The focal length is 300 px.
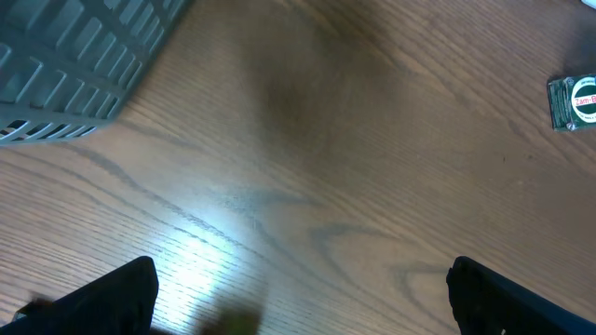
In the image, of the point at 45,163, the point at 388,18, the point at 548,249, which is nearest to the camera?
the point at 45,163

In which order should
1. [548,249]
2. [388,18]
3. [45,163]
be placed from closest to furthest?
[45,163], [388,18], [548,249]

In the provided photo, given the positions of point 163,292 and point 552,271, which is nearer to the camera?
point 163,292

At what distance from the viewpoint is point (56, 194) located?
11.89 inches

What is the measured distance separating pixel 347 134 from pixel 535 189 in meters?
0.26

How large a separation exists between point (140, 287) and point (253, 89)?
26.9 cm

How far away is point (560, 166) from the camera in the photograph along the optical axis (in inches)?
15.31

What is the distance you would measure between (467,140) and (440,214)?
0.319 feet

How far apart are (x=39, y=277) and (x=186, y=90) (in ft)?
0.79

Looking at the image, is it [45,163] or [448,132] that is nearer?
[45,163]

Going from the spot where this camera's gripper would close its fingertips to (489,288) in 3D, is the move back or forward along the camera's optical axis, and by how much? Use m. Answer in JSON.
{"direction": "back", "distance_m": 0.021}

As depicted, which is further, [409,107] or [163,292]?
[409,107]

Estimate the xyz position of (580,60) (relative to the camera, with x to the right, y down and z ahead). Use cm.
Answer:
(36.6, -14.1, 39.2)

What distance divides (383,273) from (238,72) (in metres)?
0.28

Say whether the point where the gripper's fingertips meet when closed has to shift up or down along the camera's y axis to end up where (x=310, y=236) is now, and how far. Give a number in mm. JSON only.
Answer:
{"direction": "down", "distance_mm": 44}

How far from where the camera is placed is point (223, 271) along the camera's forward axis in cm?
32.8

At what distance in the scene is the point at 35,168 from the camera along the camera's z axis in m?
0.30

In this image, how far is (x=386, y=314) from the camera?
0.36 meters

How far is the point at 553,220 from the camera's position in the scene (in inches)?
15.30

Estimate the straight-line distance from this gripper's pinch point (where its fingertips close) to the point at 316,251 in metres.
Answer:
0.26

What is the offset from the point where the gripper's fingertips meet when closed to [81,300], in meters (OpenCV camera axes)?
(-0.050, -0.003, -0.026)

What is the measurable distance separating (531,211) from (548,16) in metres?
0.25

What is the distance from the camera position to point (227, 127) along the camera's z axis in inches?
12.84

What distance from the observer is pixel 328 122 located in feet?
1.12

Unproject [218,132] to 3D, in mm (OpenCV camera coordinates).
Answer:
(-88, -38, 325)

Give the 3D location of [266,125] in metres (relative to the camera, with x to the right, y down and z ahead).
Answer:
(-0.037, -0.047, 0.332)

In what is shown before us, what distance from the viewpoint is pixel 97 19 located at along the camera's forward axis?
0.17 meters
